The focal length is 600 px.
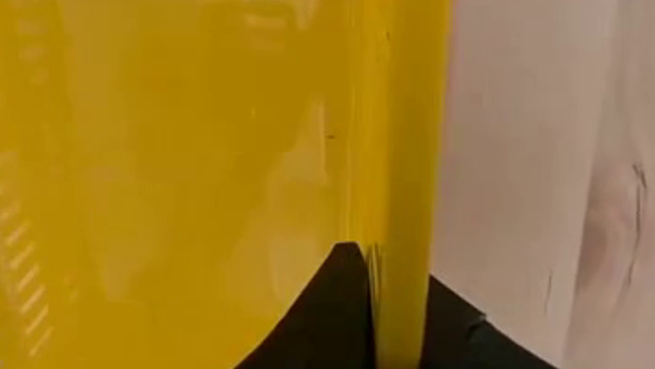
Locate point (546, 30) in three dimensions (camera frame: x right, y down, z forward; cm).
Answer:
(5.5, -3.9, 15.1)

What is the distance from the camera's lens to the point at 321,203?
0.554 ft

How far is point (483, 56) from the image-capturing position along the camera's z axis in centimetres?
15.3

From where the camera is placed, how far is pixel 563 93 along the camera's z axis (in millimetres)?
153

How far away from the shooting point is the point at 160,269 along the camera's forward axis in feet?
0.589

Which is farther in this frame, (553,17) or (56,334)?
(56,334)

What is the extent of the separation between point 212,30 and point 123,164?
1.85 inches

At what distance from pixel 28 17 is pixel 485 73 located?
12.5cm

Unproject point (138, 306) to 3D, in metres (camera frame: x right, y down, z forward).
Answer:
(-0.058, 0.037, 0.183)

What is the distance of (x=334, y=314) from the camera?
78mm

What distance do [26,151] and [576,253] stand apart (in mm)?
156

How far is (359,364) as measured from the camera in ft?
0.212

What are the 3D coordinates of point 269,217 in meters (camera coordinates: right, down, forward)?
(-0.017, 0.009, 0.172)

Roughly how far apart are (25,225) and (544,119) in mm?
151

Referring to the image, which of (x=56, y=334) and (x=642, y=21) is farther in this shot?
(x=56, y=334)

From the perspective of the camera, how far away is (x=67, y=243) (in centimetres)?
18.0

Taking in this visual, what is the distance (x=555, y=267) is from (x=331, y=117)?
2.81 inches

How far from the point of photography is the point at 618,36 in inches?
5.92

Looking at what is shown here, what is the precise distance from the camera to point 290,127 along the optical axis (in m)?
0.165

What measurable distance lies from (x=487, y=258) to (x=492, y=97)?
0.139ft

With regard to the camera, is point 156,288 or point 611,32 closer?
point 611,32
